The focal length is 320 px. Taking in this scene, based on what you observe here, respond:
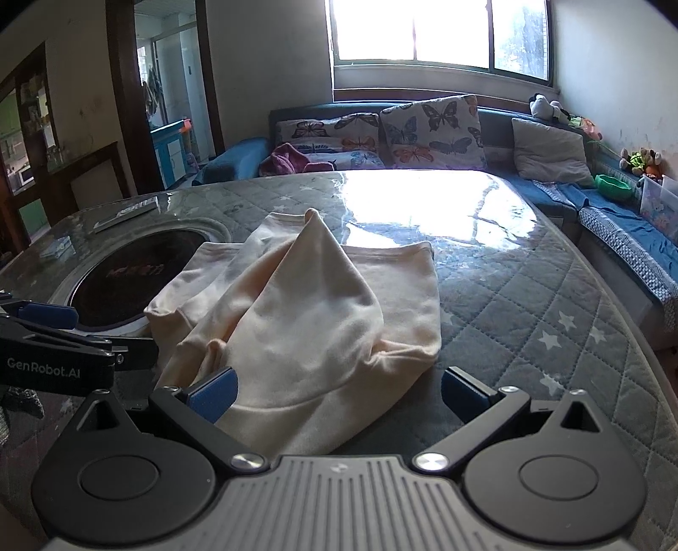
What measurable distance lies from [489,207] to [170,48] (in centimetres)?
456.2

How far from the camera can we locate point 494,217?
0.417 metres

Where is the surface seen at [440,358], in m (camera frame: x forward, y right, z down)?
(0.230, 0.077, 0.051)

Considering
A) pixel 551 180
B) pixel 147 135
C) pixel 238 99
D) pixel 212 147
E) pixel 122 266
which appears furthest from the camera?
pixel 212 147

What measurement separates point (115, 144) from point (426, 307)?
271.4 centimetres

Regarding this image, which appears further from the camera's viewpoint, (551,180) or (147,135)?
(147,135)

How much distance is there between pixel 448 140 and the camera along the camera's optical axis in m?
1.635

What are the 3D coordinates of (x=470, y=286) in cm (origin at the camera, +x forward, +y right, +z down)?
(29.5, 13.0, -0.6)

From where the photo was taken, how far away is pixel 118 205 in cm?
63.9

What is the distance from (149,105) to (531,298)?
13.504ft

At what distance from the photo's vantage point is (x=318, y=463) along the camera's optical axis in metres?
0.057

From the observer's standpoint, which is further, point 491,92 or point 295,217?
point 491,92

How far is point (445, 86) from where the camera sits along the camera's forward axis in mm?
2115

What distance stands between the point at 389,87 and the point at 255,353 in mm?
2670

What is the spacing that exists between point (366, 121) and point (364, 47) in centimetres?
116.7

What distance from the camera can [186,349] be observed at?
180 mm

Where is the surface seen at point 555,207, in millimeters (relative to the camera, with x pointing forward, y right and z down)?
(1273, 1089, -434)

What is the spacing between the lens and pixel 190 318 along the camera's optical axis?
24.2cm

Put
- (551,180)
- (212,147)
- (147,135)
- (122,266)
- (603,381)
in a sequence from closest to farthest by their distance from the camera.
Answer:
(603,381) → (122,266) → (551,180) → (147,135) → (212,147)

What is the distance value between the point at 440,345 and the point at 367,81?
2.622m

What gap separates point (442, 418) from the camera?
0.190m

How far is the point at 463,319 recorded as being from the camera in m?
0.261

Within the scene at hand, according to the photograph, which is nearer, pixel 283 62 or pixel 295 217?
pixel 295 217
